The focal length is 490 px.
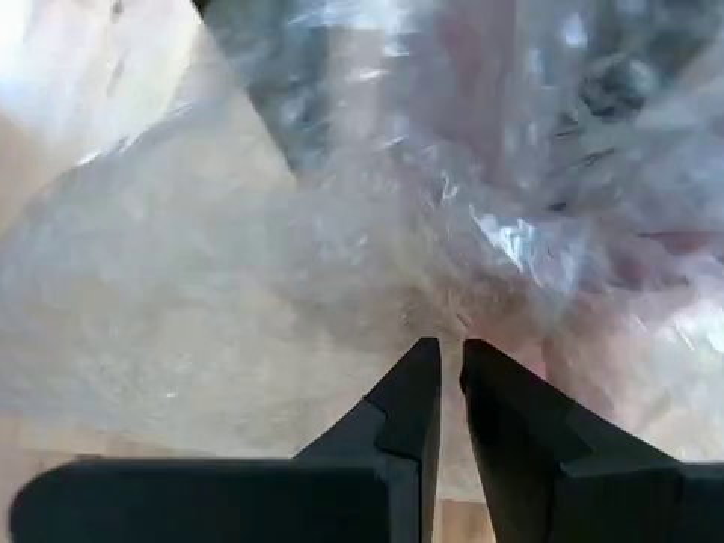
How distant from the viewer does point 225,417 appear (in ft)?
0.634

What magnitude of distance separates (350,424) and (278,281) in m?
0.142

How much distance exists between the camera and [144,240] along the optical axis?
0.708ft

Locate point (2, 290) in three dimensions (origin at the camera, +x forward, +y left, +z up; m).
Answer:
(0.211, 0.144, -0.008)

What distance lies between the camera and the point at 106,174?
0.232 m

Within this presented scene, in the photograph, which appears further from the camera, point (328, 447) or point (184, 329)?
point (184, 329)

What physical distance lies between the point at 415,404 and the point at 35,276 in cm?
20.0

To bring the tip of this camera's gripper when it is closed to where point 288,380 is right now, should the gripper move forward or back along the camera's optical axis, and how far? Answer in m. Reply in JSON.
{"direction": "forward", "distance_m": 0.088}

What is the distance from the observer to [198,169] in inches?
8.96

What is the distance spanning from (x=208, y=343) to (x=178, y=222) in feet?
0.181

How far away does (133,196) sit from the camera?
0.225m

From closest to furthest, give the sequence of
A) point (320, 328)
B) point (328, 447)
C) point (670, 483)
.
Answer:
point (670, 483) < point (328, 447) < point (320, 328)

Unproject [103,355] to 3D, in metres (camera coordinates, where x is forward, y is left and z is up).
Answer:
(0.201, 0.100, -0.033)

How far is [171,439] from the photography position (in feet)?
0.629

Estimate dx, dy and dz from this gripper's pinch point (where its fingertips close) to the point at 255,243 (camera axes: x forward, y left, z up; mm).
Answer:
(103, 65, 32)

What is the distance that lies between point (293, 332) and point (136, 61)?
16.3 centimetres

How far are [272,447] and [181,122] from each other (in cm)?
15.5

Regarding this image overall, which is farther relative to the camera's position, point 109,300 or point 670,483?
point 109,300

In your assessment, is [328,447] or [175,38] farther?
[175,38]

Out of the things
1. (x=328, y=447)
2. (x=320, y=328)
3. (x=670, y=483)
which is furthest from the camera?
(x=320, y=328)

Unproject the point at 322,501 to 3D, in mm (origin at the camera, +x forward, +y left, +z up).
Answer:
(35, 3, -16)

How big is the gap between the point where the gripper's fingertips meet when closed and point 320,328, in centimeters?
9.8

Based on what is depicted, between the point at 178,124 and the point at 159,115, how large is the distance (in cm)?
1.2

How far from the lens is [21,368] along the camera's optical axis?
0.200 meters

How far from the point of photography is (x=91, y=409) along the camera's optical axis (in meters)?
0.197

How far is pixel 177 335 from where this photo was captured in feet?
0.665
